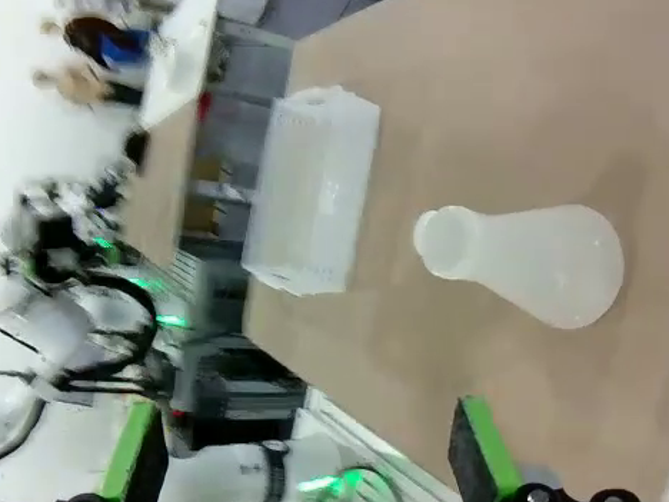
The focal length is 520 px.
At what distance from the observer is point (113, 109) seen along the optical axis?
14.709 feet

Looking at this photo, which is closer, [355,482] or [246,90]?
[355,482]

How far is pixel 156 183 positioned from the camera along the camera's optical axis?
1974 mm

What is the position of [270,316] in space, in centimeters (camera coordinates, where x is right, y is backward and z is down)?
(-11.2, -90.8, 11.6)

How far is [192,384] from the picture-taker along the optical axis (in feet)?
5.883

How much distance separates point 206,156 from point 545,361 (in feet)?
11.780

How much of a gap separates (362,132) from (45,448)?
13.238ft

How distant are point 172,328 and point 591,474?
64.19 inches

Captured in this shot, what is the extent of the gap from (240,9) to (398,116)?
3298mm

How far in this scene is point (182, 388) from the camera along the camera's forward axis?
1776 mm

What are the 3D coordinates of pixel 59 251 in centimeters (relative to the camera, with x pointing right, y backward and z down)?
(-32.9, -56.1, -0.2)

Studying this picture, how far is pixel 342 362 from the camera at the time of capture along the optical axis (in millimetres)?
700

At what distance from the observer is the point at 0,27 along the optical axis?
3.732 metres

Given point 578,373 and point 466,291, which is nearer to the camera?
point 578,373

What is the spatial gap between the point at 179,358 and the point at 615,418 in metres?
1.634

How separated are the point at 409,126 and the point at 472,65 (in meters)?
0.122

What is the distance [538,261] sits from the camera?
34.3 centimetres

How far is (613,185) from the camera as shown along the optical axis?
1.303 feet

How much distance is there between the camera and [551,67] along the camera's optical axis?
46.2 cm

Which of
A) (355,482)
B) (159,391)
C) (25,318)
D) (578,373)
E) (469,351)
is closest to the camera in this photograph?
(578,373)

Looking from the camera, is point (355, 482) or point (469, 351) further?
point (355, 482)

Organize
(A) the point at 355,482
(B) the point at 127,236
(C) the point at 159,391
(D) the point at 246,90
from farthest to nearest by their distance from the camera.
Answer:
(D) the point at 246,90 → (B) the point at 127,236 → (C) the point at 159,391 → (A) the point at 355,482

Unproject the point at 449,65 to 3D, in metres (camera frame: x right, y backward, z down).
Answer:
(0.142, -0.592, -0.224)
